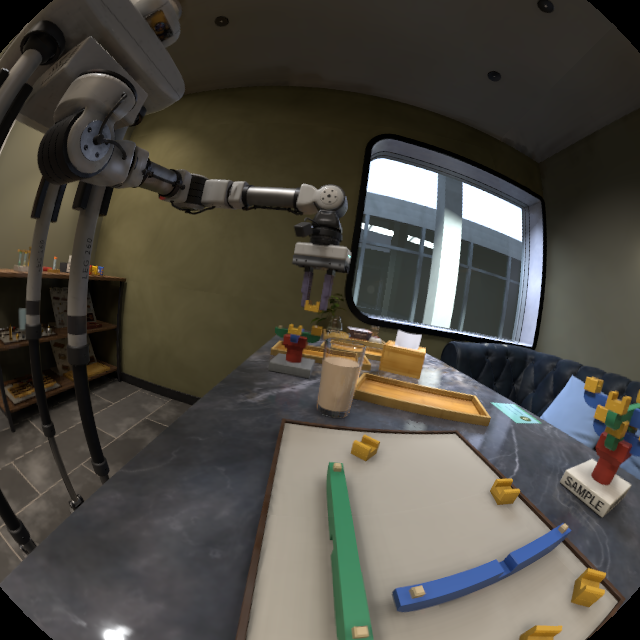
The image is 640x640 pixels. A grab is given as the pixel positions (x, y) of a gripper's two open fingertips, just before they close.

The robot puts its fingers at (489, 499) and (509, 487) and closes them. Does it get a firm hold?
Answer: Yes

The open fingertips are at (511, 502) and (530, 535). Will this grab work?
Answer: No

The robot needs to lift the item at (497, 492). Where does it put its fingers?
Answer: [[484, 500], [525, 498]]

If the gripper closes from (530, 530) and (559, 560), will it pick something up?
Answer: No

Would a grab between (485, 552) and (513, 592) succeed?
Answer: Yes

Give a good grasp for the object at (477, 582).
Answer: [[487, 559], [506, 588]]

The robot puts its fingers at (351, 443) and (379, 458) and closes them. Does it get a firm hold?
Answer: Yes

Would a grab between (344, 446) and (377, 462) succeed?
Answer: Yes

